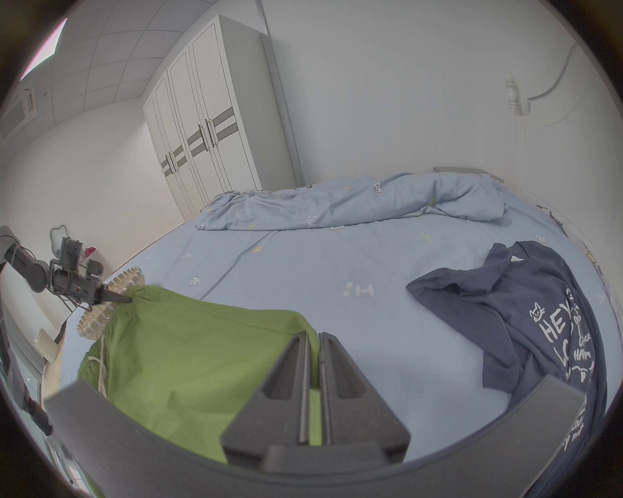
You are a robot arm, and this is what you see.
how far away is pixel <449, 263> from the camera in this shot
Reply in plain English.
Roughly 25.7 centimetres.

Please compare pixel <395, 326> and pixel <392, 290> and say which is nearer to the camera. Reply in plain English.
Pixel <395, 326> is closer.

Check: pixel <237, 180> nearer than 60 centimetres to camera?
no

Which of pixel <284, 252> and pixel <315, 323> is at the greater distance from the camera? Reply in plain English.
I'd go with pixel <284, 252>.

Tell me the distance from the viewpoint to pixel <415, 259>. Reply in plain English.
The depth is 29.1 centimetres.

